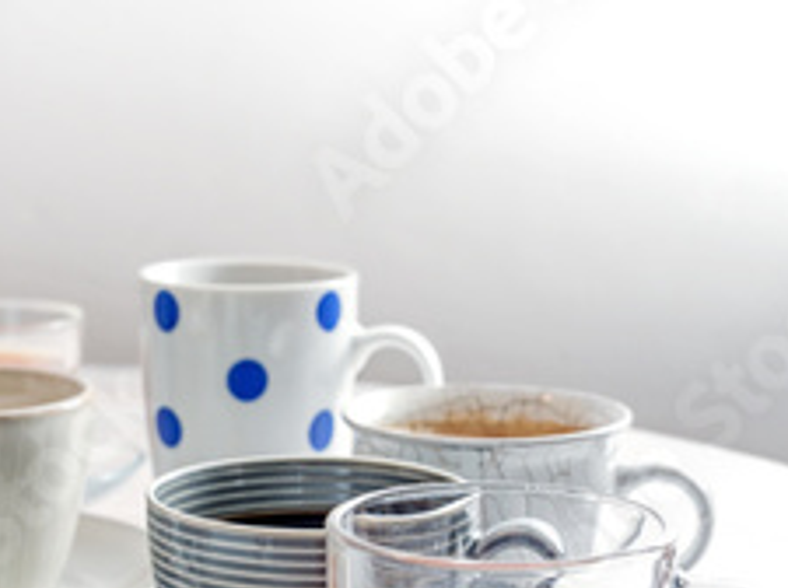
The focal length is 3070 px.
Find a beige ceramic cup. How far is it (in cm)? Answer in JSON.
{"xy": [520, 442], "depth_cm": 81.7}
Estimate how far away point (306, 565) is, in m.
0.746
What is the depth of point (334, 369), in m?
0.990
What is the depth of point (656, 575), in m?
0.666
